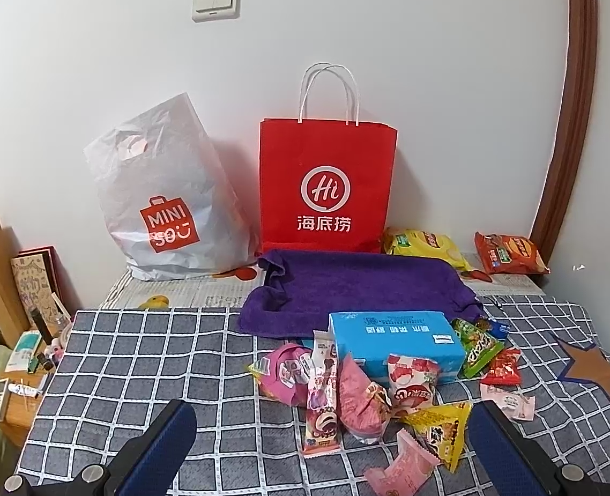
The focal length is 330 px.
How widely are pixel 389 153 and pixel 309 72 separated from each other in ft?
0.720

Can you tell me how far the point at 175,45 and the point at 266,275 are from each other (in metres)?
0.481

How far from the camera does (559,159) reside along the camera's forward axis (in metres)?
0.611

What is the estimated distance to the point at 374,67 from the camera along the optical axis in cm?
56.1

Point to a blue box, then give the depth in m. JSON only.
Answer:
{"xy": [395, 344], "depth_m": 0.346}

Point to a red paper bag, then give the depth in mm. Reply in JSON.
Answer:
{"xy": [328, 189], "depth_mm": 569}

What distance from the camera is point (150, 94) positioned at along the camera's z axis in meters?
0.551

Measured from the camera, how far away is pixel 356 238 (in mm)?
605

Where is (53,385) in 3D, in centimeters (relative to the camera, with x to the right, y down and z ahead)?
(-34.4, 15.9, 31.7)

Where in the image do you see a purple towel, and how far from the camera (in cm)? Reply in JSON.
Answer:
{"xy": [361, 280], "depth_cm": 57.8}

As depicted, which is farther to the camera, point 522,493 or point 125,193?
point 125,193

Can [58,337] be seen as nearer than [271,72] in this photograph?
No

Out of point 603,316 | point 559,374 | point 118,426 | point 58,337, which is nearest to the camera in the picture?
point 118,426

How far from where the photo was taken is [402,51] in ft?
1.789

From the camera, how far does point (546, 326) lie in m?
0.461

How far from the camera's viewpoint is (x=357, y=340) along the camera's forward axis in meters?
0.351

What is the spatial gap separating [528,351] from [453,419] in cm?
25.8

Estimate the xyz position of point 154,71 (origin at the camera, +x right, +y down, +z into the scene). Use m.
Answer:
(-0.293, -0.356, 0.531)

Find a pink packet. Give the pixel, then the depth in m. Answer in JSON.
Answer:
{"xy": [401, 475], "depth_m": 0.222}

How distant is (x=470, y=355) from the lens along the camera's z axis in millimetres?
375

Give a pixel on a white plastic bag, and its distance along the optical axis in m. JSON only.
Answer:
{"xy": [168, 199], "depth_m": 0.506}

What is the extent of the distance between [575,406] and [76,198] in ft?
3.309
